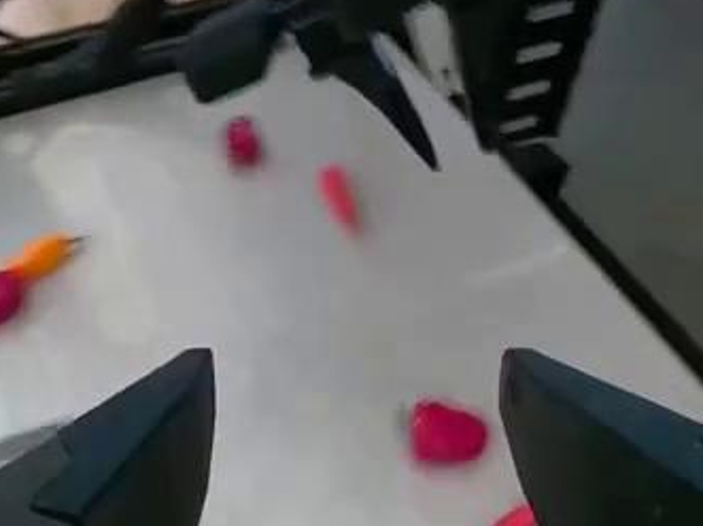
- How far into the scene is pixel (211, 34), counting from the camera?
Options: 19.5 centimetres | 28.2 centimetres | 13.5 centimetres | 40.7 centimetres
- 28.2 centimetres
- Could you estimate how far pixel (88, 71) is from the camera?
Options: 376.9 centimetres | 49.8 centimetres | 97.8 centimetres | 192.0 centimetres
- 49.8 centimetres
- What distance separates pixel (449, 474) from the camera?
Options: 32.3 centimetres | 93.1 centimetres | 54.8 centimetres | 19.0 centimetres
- 32.3 centimetres
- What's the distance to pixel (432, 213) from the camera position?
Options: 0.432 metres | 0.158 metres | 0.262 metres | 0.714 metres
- 0.432 metres
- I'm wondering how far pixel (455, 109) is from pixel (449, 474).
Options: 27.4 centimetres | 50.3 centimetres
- 27.4 centimetres
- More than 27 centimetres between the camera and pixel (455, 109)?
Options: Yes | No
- Yes
